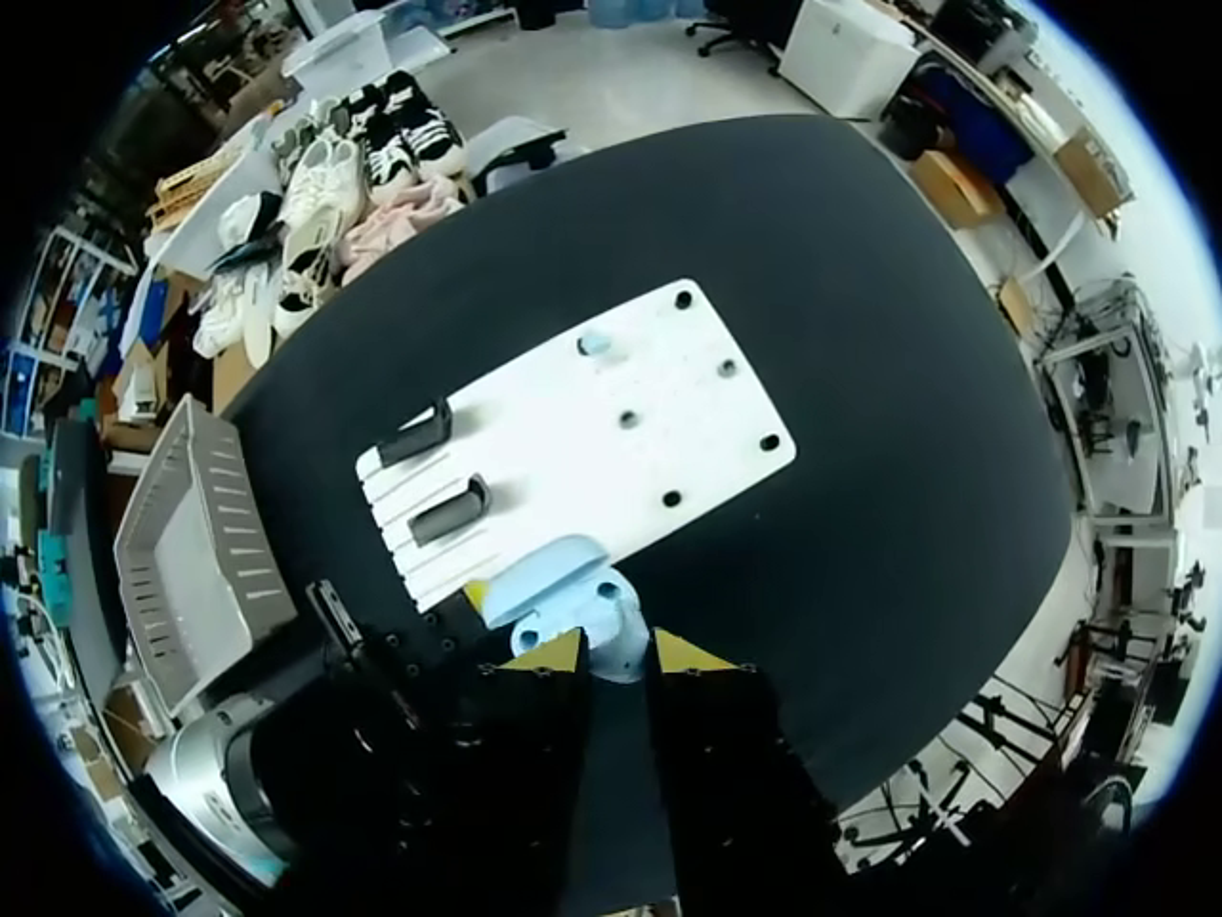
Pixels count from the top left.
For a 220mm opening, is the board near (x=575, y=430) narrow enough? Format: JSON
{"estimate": true}
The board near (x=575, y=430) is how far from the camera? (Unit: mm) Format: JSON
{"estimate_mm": 270}
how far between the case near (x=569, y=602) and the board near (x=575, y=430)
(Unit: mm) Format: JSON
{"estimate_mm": 157}
